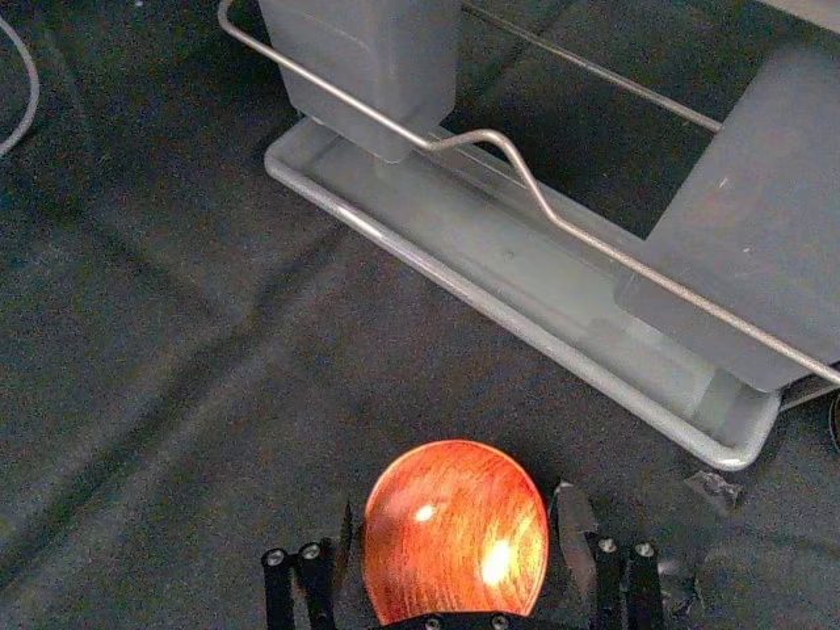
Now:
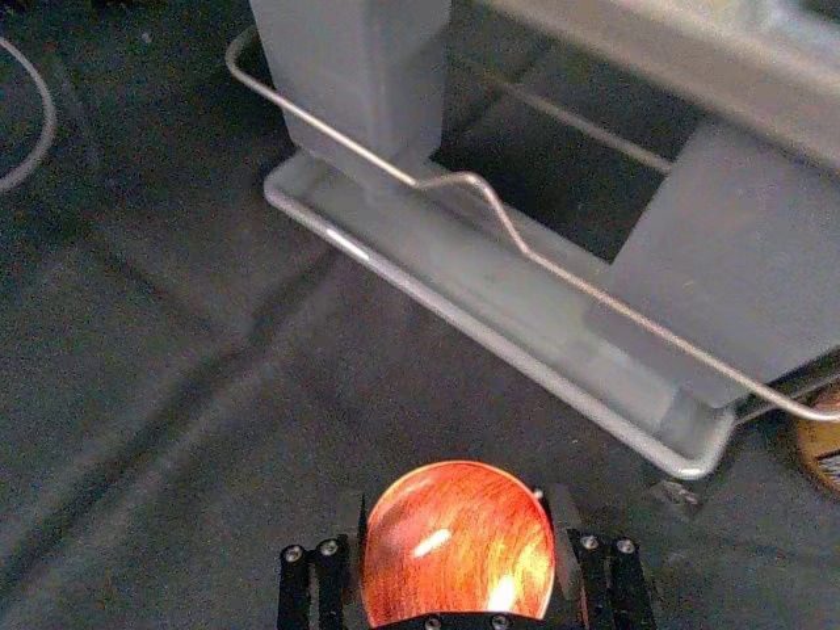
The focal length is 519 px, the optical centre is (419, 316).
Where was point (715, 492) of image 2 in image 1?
[759, 484]
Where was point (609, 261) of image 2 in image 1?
[643, 236]
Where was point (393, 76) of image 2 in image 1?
[400, 25]
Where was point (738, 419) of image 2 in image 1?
[784, 405]
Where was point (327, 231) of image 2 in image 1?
[334, 206]
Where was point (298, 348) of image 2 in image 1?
[303, 331]
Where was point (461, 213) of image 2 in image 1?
[476, 184]
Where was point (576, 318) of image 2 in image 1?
[603, 295]
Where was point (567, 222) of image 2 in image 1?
[591, 192]
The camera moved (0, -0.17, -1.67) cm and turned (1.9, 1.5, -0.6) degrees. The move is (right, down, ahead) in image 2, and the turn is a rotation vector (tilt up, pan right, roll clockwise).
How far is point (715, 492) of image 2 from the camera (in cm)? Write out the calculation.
Match in image 1: (759, 484)
Lens distortion: small
Corrected for the turn = (759, 484) rotated by (-1.9, -1.5, 0.6) degrees = (742, 504)
Disparity in x = 742 − 715 = 27 px
Pixels from centre = 742 − 419 = 323 px
Depth = (focal length × move right − pixels from centre × move ahead) ÷ disparity = (519 × 0 − 323 × (-1.67)) ÷ 27 = (0 − (-539.41)) ÷ 27 = 539.41 ÷ 27 = 20.0 cm
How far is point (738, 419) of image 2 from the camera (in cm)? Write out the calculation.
Match in image 1: (784, 405)
Lens distortion: small
Corrected for the turn = (784, 405) rotated by (-1.9, -1.5, 0.6) degrees = (765, 425)
Disparity in x = 765 − 738 = 27 px
Pixels from centre = 765 − 419 = 346 px
Depth = (focal length × move right − pixels from centre × move ahead) ÷ disparity = (519 × 0 − 346 × (-1.67)) ÷ 27 = (0 − (-577.82)) ÷ 27 = 577.82 ÷ 27 = 21.4 cm
